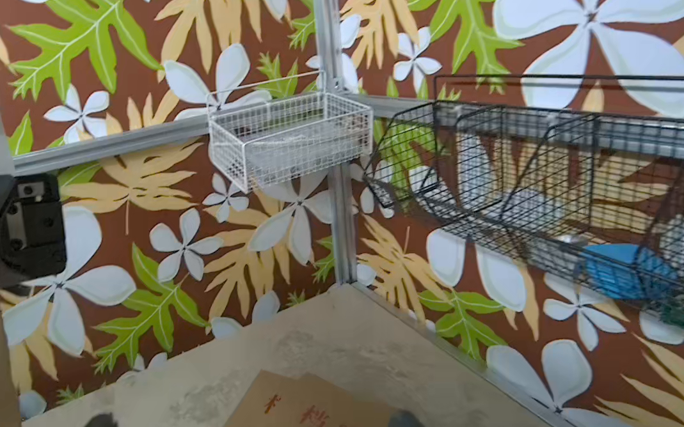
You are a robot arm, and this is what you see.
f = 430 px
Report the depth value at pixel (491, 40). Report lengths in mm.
623 millimeters.

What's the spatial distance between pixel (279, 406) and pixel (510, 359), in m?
0.371 meters.

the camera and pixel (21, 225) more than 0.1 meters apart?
Yep.

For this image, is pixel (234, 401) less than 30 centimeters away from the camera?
Nope.

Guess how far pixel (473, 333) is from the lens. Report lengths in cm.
81.7 centimeters.

